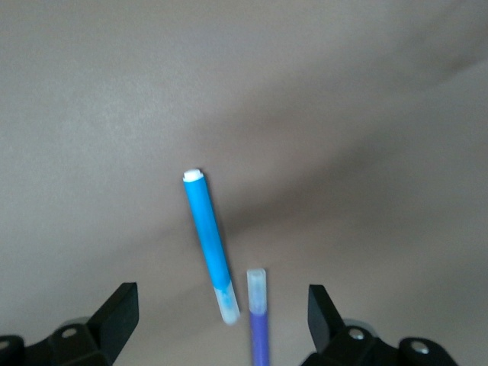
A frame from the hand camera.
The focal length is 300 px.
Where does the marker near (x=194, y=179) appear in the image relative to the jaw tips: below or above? above
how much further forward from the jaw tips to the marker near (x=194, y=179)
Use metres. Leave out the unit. 0.062
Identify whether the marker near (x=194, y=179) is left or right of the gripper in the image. left
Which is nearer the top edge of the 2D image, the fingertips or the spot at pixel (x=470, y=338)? the fingertips
